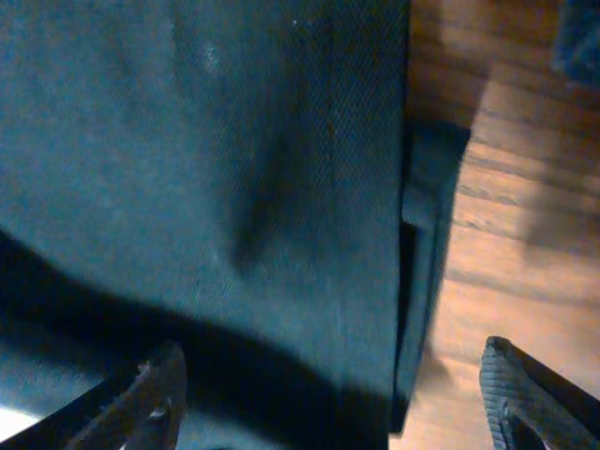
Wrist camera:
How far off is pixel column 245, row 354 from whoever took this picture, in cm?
14.1

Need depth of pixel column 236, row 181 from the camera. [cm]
11.1

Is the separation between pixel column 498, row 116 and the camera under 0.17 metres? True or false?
true

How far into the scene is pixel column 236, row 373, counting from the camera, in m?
0.145

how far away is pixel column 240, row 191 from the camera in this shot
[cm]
11.2

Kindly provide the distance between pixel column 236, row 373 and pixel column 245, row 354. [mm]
9

